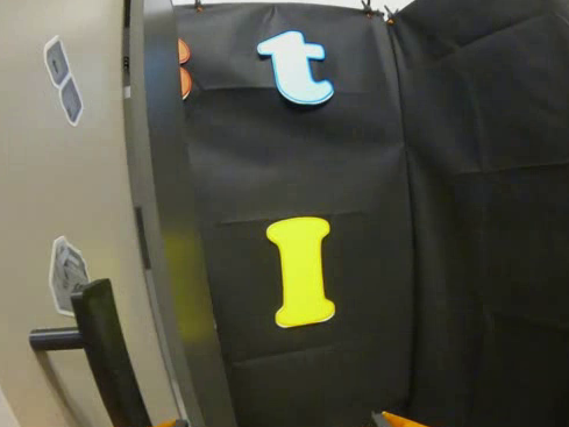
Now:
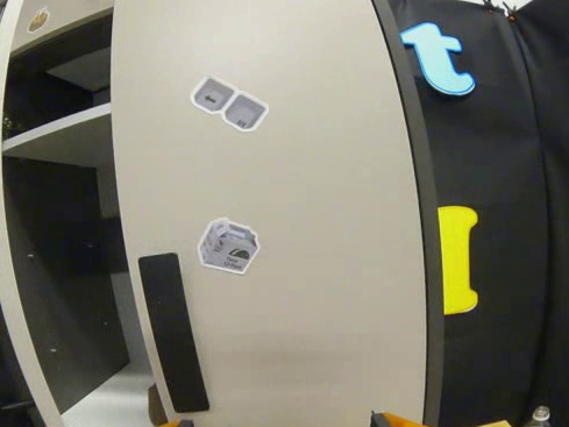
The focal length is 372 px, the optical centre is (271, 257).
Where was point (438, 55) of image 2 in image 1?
[296, 64]
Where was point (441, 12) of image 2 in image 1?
[312, 19]
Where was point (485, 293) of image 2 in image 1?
[343, 304]
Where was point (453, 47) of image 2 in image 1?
[315, 54]
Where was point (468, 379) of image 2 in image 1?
[326, 390]
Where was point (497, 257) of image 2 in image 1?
[354, 267]
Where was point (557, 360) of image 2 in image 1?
[431, 367]
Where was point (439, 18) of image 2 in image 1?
[308, 25]
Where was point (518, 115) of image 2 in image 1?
[382, 121]
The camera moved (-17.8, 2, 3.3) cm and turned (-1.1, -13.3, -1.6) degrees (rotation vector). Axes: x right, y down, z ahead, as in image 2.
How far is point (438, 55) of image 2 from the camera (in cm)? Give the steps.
Same point in image 1: (296, 64)
Lens distortion: too large to triangulate
Depth by eye ≈ 84.7 cm
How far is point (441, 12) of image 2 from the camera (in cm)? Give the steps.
Same point in image 1: (312, 19)
Lens distortion: too large to triangulate
Depth by eye ≈ 84.9 cm
